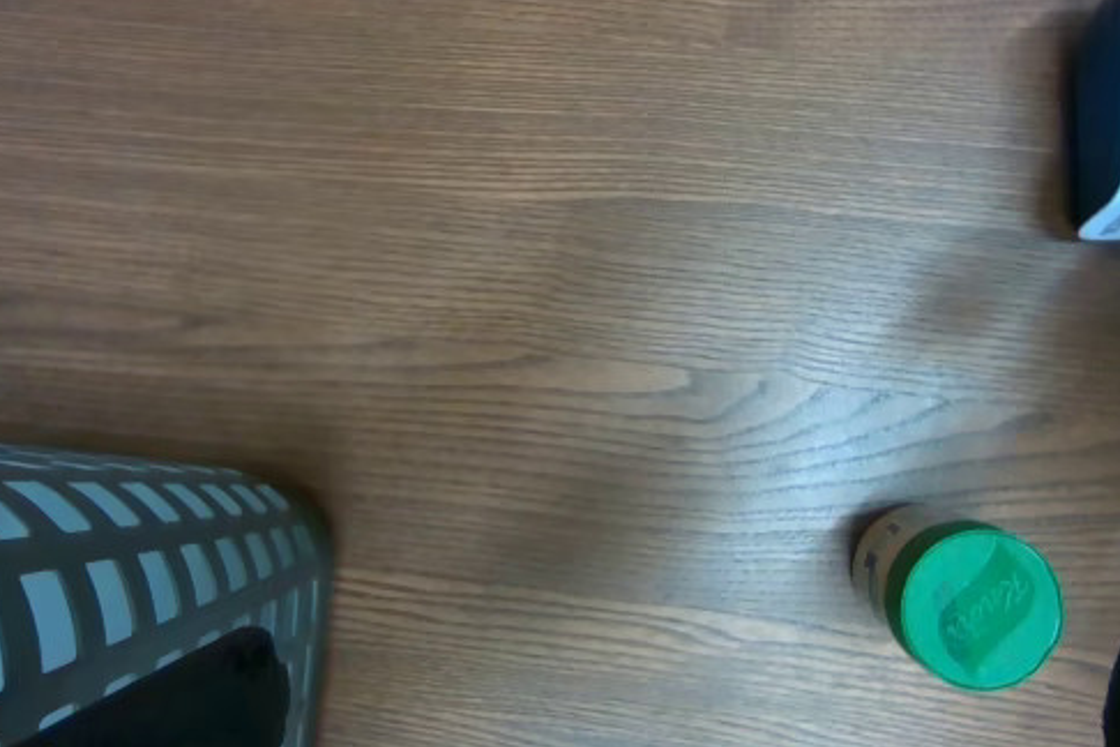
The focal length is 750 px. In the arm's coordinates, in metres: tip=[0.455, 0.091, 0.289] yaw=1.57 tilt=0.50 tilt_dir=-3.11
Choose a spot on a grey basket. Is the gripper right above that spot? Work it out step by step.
Grey basket: pixel (97, 559)
Spot straight below the gripper: (656, 498)
Error right in the picture ≈ -0.150 m
Error up in the picture ≈ -0.005 m
Picture right, in the arm's axes = (cos(yaw), sin(yaw)) = (cos(1.57), sin(1.57)) = (0.001, 1.000)
Picture up, in the arm's axes = (-sin(yaw), cos(yaw)) = (-1.000, 0.001)
Move = error right * picture right + error up * picture up = -0.150 * (0.001, 1.000) + (-0.005) * (-1.000, 0.001) = (0.005, -0.150) m
New position = tip + move = (0.455, 0.091) + (0.005, -0.150) = (0.460, -0.059) m
Distance to move = sqrt(0.005^2 + (-0.150)^2) = 0.150 m
Lined up (within 0.02 m)? 0.150 >= 0.02, so no
